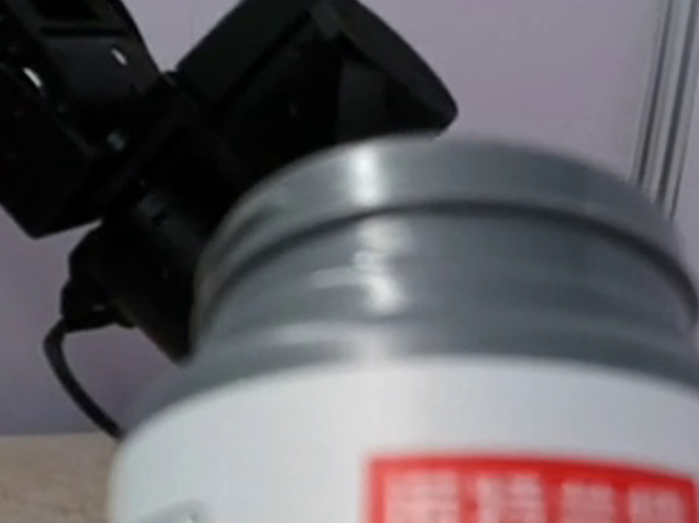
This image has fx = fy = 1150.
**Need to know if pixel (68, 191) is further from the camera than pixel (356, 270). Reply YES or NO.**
YES

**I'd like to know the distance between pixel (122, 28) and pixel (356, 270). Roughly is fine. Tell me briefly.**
The straight-line distance between pixel (122, 28) and pixel (356, 270) is 357 mm.

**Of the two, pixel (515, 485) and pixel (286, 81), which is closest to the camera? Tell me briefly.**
Pixel (515, 485) and pixel (286, 81) differ in depth, and the closer of them is pixel (515, 485).

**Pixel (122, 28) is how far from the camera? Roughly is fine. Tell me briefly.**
Pixel (122, 28) sits 411 mm from the camera.

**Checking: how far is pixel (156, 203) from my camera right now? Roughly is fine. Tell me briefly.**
The range from the camera to pixel (156, 203) is 361 mm.

